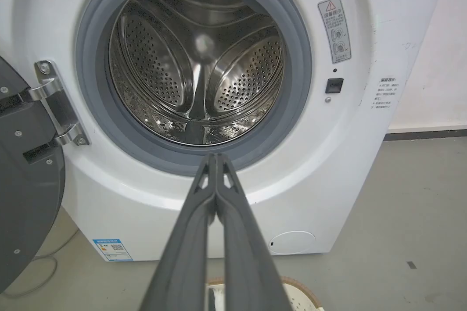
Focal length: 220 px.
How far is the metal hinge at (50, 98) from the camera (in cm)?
30.3
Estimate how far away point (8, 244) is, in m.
0.31
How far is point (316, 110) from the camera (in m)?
0.34
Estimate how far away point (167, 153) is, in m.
0.43
